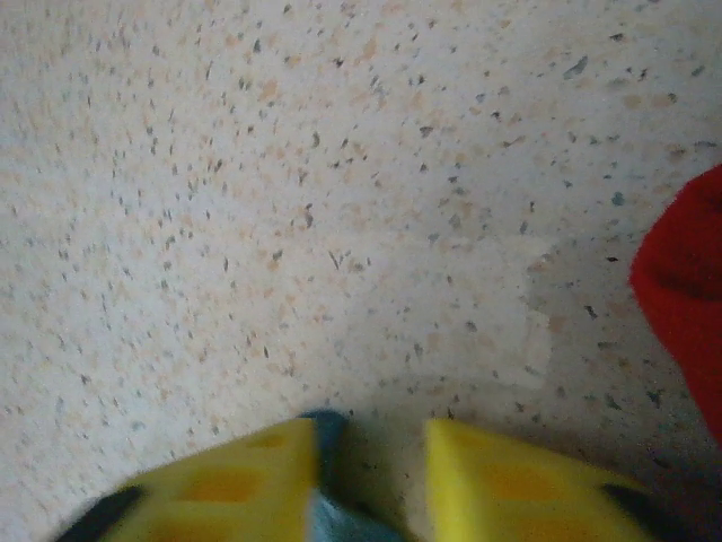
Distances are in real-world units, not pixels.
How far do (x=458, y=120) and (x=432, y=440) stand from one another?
6.7cm

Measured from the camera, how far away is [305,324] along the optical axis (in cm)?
11.3

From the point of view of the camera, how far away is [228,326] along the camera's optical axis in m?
0.124

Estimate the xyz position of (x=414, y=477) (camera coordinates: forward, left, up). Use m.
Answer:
(0.099, -0.012, -0.045)

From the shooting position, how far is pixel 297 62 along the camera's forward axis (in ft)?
0.383

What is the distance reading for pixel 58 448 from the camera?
15.9 cm

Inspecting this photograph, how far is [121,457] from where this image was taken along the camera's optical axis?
143mm

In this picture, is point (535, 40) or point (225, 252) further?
point (225, 252)

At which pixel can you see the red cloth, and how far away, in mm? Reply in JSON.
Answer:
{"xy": [688, 283], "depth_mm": 54}

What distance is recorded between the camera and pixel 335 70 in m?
0.111

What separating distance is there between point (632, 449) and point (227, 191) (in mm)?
114

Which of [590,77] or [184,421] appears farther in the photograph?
[184,421]

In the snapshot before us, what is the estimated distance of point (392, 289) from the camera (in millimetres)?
103

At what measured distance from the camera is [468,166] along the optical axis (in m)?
0.095

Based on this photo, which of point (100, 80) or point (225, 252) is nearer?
point (225, 252)

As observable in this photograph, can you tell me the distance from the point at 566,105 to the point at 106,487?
0.174m

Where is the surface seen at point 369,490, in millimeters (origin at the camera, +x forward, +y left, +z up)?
(103, -2, -51)
